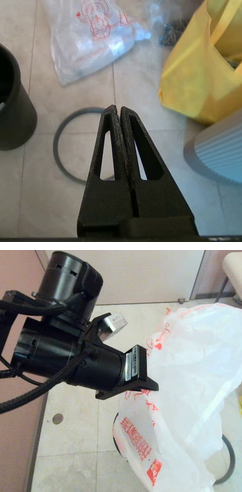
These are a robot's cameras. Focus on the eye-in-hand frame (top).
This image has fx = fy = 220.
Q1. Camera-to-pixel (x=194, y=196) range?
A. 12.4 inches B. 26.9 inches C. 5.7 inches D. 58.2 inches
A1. B

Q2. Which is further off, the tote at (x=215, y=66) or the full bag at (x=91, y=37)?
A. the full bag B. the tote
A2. A

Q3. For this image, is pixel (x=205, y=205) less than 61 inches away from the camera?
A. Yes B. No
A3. A

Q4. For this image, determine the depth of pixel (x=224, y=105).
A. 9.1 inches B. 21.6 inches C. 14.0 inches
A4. B

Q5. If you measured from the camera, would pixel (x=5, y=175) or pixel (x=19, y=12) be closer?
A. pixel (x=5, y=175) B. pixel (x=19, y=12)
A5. A

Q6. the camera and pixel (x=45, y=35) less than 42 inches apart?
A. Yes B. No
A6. A

